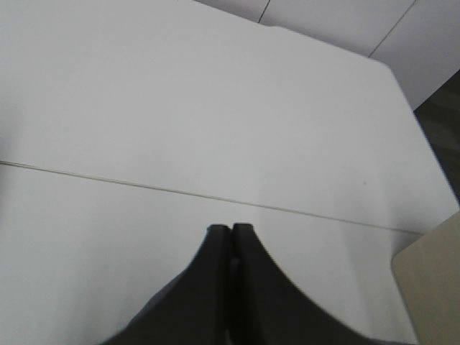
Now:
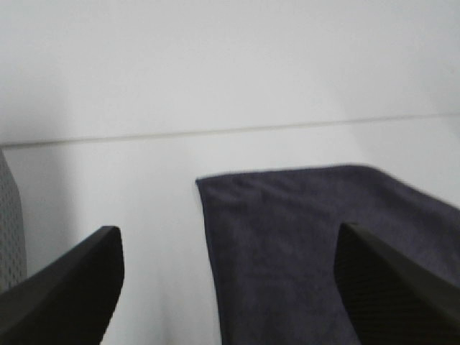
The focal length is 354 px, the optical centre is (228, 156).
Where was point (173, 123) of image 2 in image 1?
[111, 170]
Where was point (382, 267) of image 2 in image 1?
on the gripper
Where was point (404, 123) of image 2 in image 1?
[308, 218]
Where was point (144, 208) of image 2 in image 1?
[56, 243]
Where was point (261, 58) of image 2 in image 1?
[211, 128]
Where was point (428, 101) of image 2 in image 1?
[336, 204]
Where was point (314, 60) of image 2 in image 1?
[255, 141]
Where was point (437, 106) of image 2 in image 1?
[342, 209]
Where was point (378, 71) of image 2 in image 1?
[305, 166]
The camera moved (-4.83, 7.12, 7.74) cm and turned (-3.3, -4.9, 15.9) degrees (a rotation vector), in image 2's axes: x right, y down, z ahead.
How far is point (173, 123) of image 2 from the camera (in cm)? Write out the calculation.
In image 1: (111, 170)
Lens distortion: small
With the camera's turn undone = (111, 170) rotated by (3.3, 4.9, -15.9) degrees = (149, 176)
Disparity in y = 176 - 123 = 53 px
Pixels from centre = 176 - 156 = 20 px
Depth = (focal length · move down - pixels from centre · move ahead) / disparity = (354 · 7.12 - 20 · 7.74) / 53 = (2520.48 - 154.8) / 53 = 2365.68 / 53 = 44.6 cm
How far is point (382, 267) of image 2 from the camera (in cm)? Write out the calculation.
In image 1: it moves with the camera, so can't triangulate
Depth ≈ 9.0 cm
